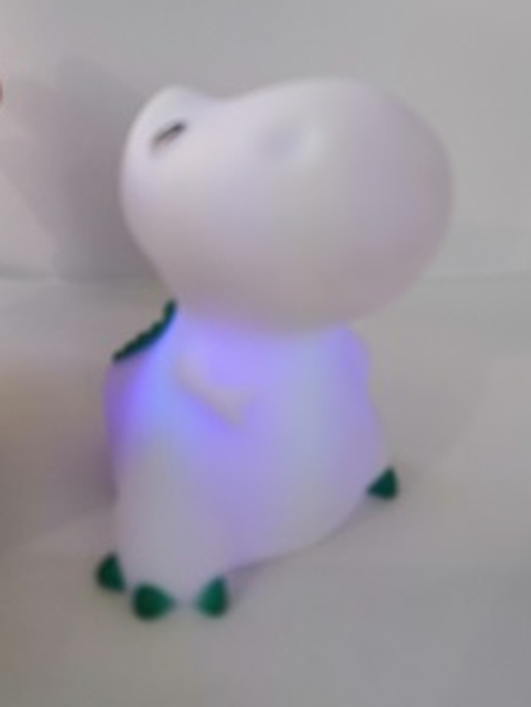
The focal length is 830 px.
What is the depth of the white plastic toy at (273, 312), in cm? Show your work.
Edges: (253, 91), (219, 615)
Actual size ≈ 15.1 cm
Size in the image = √((253 − 219)² + (615 − 91)²) = 525 px
Distance = focal length × actual size ÷ size in the image = 830 × 15.1 ÷ 525 = 23.9 cm
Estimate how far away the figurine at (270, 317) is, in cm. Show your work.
Edges: (259, 88), (224, 611)
Actual size ≈ 15.1 cm
Size in the image = √((259 − 224)² + (611 − 88)²) = 524 px
Distance = focal length × actual size ÷ size in the image = 830 × 15.1 ÷ 524 = 23.9 cm
